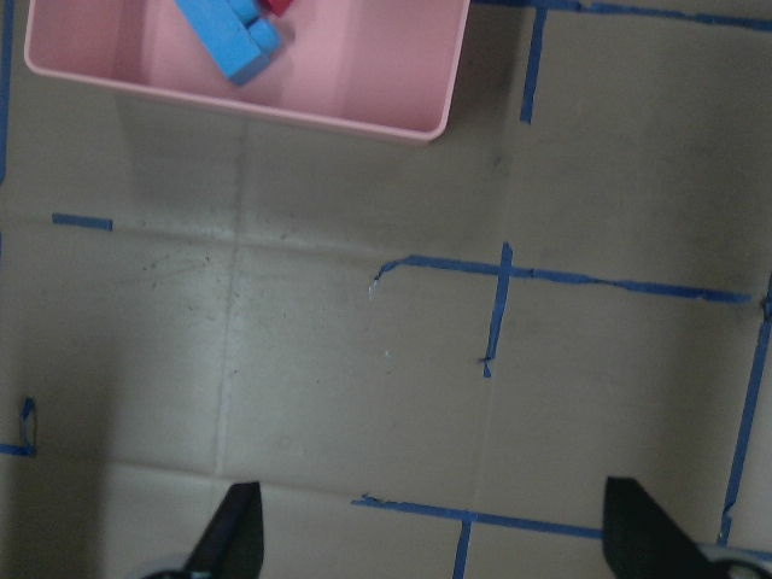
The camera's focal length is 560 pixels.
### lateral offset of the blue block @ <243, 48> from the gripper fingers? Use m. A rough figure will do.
Left by 0.13 meters.

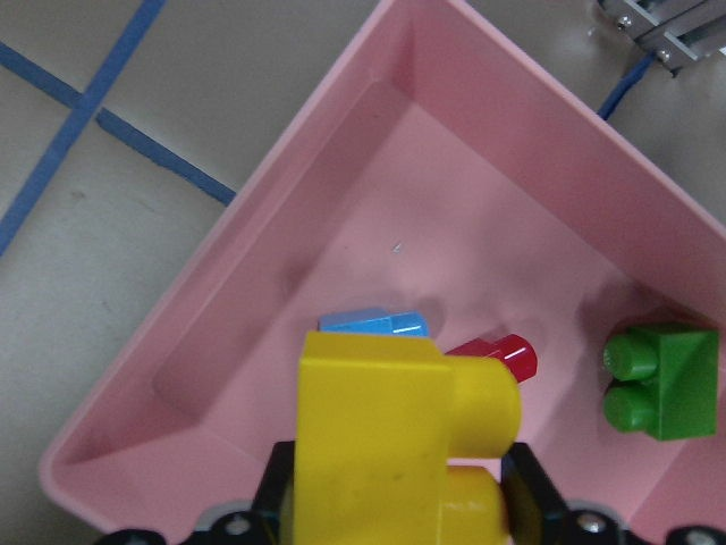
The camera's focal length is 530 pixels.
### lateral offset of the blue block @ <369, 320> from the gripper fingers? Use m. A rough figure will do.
Left by 0.01 meters.

